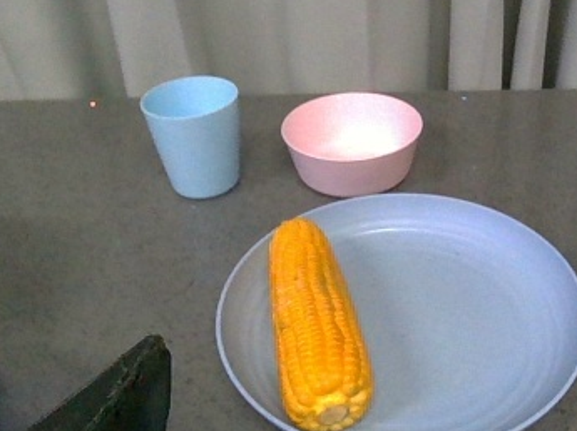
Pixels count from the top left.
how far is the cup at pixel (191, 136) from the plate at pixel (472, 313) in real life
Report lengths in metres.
0.249 m
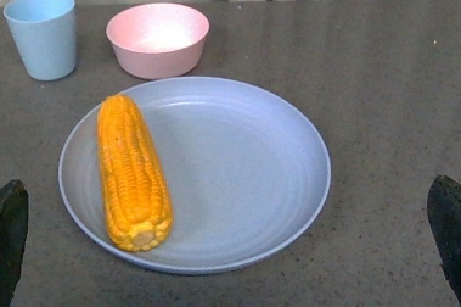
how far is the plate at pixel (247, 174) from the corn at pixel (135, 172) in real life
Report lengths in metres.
0.105 m
